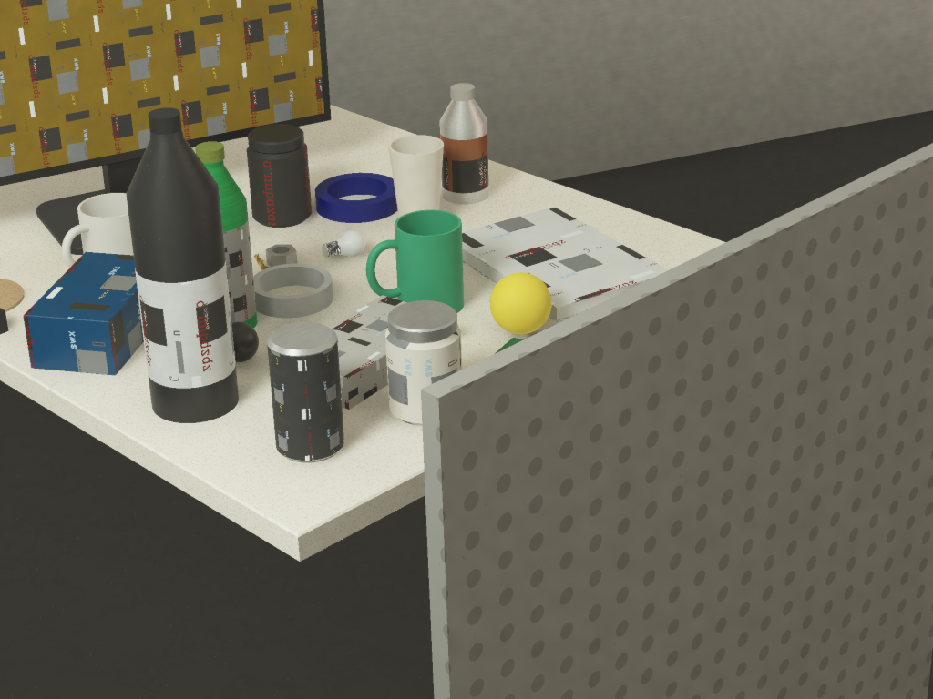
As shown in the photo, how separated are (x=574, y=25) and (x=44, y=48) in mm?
2668

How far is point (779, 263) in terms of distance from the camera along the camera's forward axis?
66.12 inches

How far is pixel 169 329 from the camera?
5.841 ft

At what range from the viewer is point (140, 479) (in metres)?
3.541

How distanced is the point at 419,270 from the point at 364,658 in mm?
1189

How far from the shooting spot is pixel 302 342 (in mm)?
1710

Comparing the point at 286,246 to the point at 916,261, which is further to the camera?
the point at 286,246

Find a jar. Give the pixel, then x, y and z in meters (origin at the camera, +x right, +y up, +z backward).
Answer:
(279, 176), at (-0.227, 0.210, -2.219)

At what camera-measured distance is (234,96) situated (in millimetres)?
2293

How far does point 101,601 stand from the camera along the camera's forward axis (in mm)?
3182

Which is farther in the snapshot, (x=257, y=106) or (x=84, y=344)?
(x=257, y=106)

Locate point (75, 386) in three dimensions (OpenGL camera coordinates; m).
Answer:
(-0.406, -0.038, -1.904)

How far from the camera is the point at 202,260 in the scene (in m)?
1.757

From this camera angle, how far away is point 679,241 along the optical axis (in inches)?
86.14

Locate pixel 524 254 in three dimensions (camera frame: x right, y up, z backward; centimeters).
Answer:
(6.7, 11.0, -212.5)

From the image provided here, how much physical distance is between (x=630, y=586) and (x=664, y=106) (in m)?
3.335

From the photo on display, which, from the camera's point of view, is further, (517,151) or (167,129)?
(517,151)

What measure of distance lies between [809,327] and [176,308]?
1.996 ft
